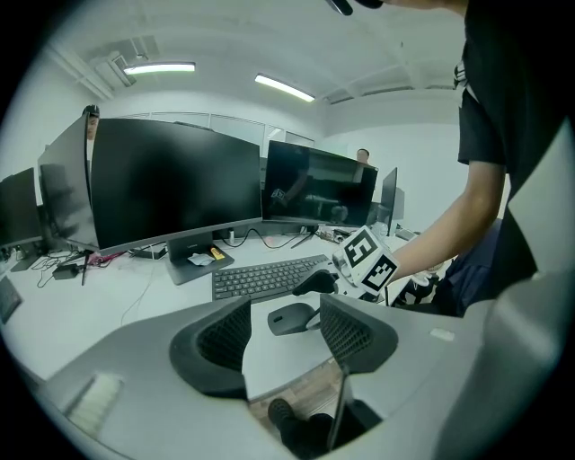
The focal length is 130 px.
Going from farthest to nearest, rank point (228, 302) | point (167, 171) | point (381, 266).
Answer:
point (167, 171) > point (381, 266) > point (228, 302)

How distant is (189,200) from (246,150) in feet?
0.923

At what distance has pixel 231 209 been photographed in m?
0.447

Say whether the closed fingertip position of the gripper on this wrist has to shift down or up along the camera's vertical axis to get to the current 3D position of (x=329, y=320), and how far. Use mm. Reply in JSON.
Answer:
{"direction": "down", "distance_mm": 21}

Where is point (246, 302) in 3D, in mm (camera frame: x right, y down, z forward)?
(-34, 60, 102)

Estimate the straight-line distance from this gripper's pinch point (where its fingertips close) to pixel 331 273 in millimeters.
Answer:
167

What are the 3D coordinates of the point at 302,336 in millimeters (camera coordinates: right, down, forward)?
(29, 218, 232)

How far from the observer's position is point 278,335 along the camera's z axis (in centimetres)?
23.0

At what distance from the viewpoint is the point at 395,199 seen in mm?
1089

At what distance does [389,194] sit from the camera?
2.262 ft

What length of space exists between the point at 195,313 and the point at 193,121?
3.115m

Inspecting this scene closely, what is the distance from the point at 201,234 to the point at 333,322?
50.9 cm

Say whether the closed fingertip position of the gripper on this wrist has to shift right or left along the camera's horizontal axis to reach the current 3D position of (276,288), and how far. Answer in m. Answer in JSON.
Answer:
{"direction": "left", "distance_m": 0.040}

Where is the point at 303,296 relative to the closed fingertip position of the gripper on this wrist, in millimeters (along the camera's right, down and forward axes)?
(33, 128, 235)

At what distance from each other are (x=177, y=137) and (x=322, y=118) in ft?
13.990

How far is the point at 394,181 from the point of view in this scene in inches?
22.24

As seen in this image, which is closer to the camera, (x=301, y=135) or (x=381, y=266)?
(x=381, y=266)

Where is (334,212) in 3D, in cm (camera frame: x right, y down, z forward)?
(24.4, -8.9, 68.8)

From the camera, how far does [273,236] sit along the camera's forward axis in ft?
2.385

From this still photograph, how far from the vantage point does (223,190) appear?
1.346 feet

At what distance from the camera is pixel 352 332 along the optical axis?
69mm

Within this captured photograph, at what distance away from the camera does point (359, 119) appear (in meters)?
2.458

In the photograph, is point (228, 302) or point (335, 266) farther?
point (335, 266)

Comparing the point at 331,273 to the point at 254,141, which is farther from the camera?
the point at 254,141

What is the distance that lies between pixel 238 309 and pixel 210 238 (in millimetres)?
478

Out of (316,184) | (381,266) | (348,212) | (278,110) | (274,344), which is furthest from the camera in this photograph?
(278,110)

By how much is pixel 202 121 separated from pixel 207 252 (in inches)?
110.04
